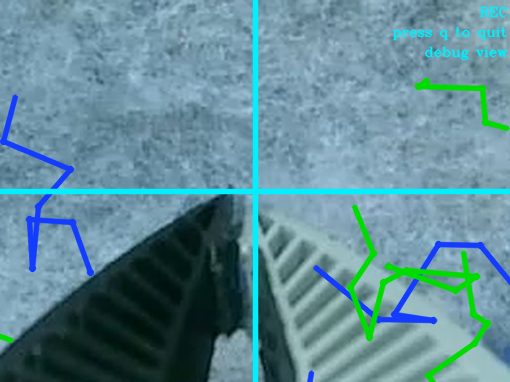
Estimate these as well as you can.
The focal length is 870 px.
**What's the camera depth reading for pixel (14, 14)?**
about 138 millimetres

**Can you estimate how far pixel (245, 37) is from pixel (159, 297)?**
about 47 millimetres

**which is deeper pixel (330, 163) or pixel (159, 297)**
pixel (330, 163)

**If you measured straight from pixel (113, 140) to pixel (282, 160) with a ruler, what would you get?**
about 28 millimetres

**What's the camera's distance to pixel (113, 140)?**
about 143 millimetres

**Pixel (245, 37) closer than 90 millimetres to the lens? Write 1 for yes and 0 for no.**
0

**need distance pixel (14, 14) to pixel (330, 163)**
about 56 millimetres

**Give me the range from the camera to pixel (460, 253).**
about 143 millimetres

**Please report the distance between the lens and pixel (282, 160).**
about 141 millimetres

